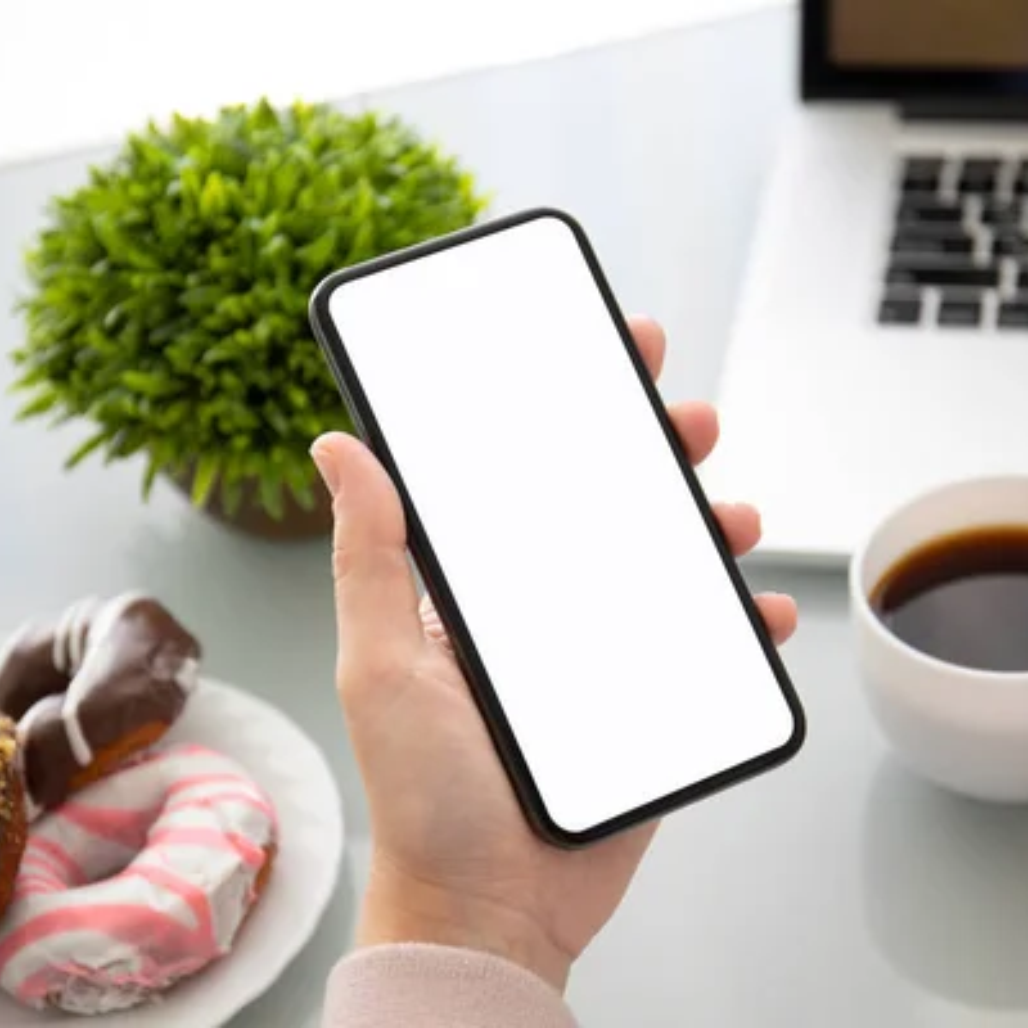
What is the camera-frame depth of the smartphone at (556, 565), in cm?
61.1
